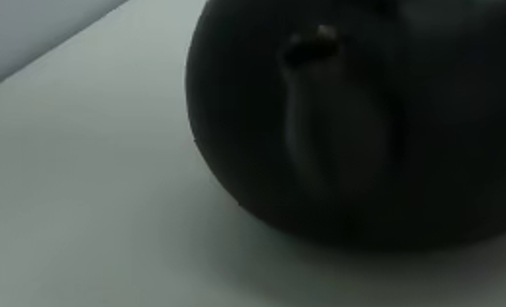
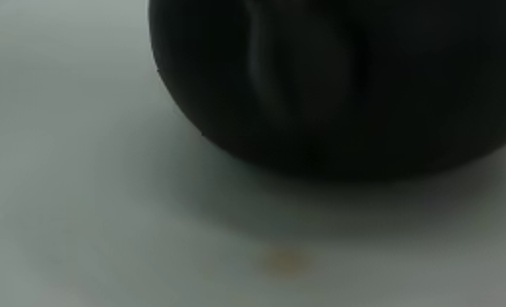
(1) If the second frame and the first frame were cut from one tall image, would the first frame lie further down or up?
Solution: Up.
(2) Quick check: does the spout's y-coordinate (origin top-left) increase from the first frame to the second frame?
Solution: No.
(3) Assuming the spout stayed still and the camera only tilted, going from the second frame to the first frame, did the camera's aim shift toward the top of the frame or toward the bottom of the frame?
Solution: Toward the top of the frame.
